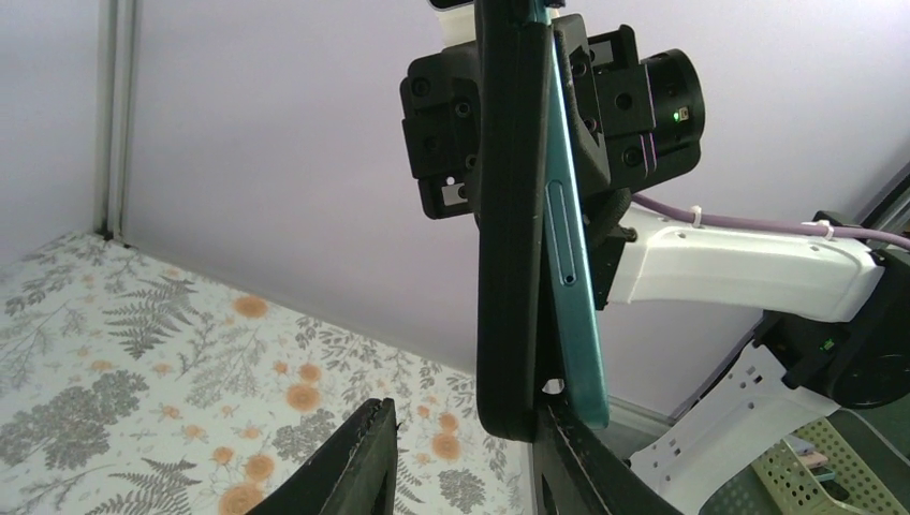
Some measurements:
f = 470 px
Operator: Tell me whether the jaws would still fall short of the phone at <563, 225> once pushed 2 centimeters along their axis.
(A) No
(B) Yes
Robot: (A) No
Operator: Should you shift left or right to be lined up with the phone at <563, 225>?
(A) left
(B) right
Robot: (B) right
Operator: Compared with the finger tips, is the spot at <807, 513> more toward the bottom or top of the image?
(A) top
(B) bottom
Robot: (B) bottom
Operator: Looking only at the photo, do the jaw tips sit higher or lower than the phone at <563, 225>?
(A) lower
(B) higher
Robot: (A) lower
